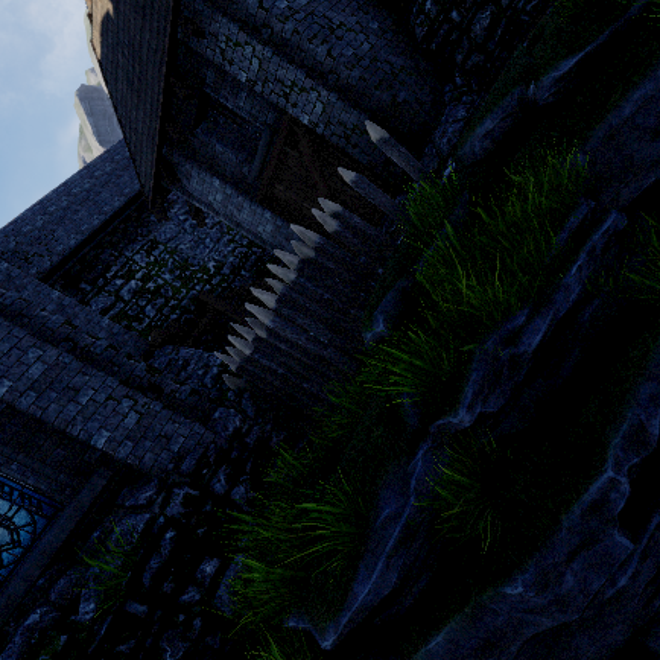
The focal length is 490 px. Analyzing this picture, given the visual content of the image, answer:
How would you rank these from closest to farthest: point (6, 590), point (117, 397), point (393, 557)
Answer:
point (393, 557), point (6, 590), point (117, 397)

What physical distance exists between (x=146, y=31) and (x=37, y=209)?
47.9 ft

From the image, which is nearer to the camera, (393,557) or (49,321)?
(393,557)

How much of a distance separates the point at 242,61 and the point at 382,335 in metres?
7.22

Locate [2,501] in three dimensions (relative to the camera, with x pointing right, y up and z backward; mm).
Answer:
(-4465, -2369, -7115)

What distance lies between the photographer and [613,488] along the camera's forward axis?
355 centimetres

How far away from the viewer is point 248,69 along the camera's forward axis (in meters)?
10.3

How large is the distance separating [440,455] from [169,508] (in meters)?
4.29

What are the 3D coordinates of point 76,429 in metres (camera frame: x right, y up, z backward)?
(-3.59, -1.44, -7.35)

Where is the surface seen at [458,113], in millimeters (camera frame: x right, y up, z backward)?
(2625, 4354, -9703)

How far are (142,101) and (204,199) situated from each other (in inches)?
103

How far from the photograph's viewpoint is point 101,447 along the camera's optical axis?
737 centimetres

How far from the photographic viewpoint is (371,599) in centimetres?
458

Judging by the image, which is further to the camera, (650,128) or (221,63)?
(221,63)

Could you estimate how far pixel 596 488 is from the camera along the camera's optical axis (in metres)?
3.56

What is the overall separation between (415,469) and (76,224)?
22566 millimetres

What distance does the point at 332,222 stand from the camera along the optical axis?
8040 mm

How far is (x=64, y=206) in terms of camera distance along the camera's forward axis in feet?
75.8

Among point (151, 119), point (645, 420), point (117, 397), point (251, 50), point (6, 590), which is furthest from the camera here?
point (151, 119)

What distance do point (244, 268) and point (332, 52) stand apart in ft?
55.0

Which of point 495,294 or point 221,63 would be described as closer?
point 495,294

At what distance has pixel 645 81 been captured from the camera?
4.79 m

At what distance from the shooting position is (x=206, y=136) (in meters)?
12.2
